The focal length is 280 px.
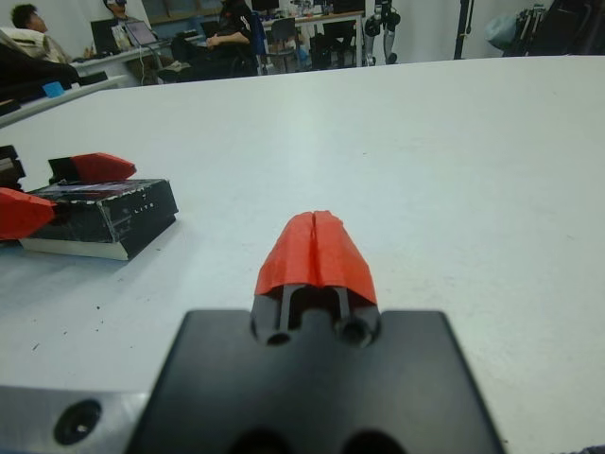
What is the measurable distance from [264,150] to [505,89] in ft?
1.07

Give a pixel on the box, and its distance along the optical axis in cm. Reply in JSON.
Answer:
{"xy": [71, 248], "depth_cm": 17.5}

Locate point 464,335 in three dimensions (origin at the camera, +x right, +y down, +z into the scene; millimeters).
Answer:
(60, 36, 111)

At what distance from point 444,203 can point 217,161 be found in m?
0.21

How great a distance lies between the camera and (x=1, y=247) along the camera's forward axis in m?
0.20

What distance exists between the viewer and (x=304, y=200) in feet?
0.69

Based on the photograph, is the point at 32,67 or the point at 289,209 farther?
the point at 32,67

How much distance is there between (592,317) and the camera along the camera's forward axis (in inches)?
4.41

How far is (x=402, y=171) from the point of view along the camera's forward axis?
8.97 inches

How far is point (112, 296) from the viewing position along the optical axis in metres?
0.15

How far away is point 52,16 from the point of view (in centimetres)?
201.1

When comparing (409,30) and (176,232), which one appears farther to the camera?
(409,30)

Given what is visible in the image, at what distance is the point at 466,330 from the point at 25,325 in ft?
0.68

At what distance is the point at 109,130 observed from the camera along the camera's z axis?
1.358 feet

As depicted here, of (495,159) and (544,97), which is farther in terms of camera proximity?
(544,97)

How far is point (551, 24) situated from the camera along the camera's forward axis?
53.95 inches

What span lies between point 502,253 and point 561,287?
29 millimetres

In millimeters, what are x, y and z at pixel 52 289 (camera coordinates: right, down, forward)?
(-147, 26, 158)
